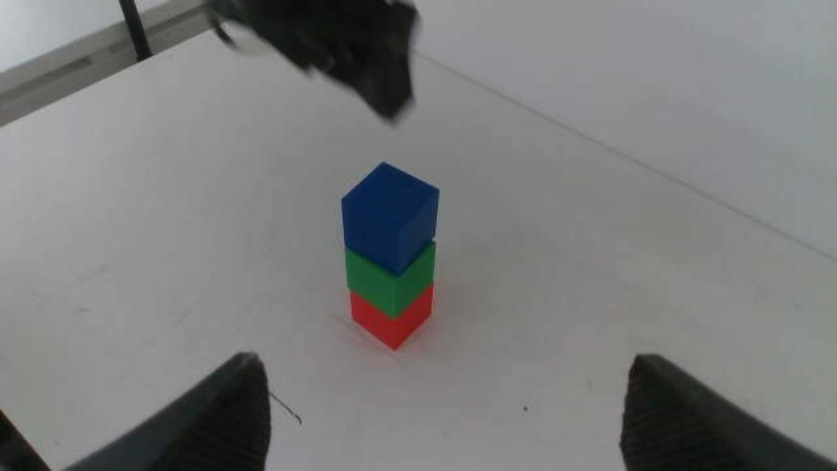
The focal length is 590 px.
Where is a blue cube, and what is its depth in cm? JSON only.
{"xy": [390, 204], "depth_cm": 40.9}
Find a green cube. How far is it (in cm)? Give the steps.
Pixel: (387, 289)
Endpoints: (348, 284), (432, 278)
Size in pixels = sqrt((432 - 348)^2 + (284 - 278)^2) = 84 px
Real size ≈ 6.8 cm
Distance = focal length * real size / size in pixels = 590 * 6.8 / 84 = 47.8 cm
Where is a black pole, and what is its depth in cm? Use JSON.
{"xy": [135, 28], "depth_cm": 78.9}
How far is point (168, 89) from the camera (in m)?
0.72
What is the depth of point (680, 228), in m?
0.62
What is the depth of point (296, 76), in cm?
75.9
